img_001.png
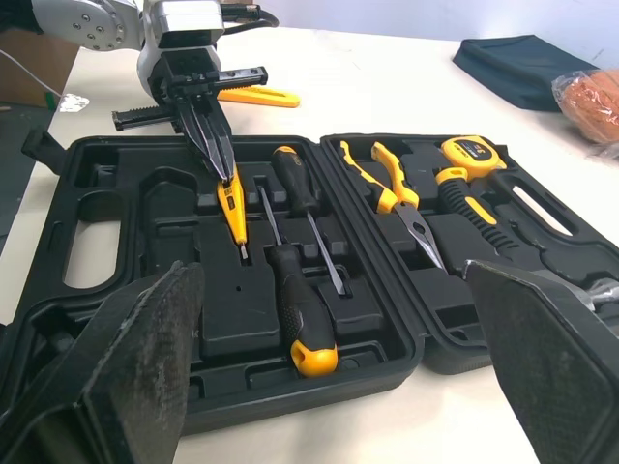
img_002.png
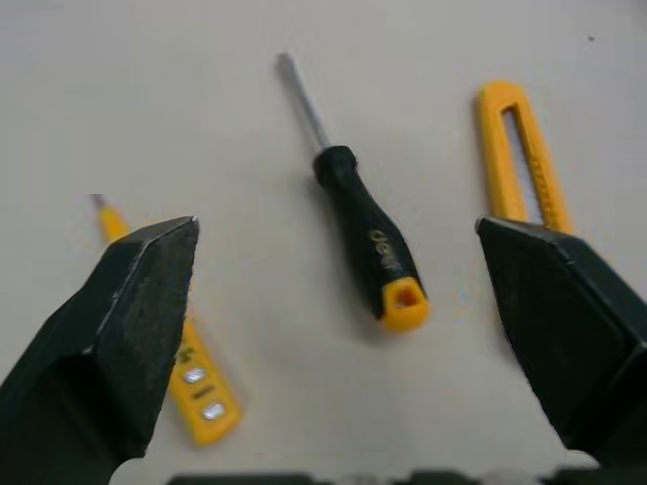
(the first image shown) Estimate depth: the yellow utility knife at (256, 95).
0.440 m or so.
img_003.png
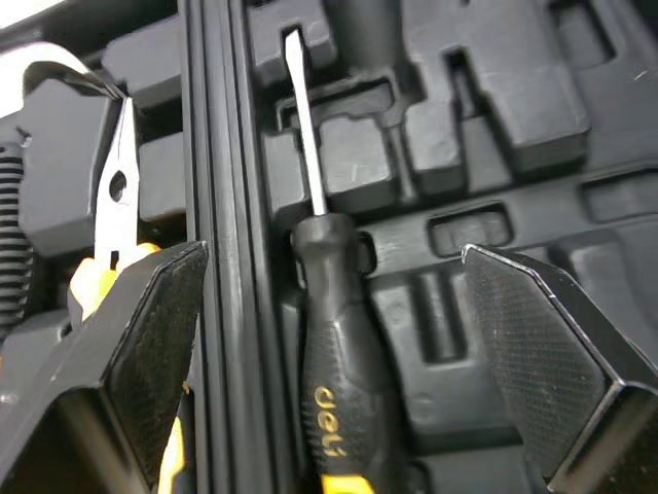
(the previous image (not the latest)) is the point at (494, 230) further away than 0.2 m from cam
no
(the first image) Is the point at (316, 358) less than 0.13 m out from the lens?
no
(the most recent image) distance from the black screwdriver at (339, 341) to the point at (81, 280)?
The distance is about 0.091 m.
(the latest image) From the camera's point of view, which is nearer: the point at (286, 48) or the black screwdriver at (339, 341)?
It's the black screwdriver at (339, 341).
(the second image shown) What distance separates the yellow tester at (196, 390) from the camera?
The depth is 0.159 m.
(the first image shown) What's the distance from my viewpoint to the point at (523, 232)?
About 0.283 m.
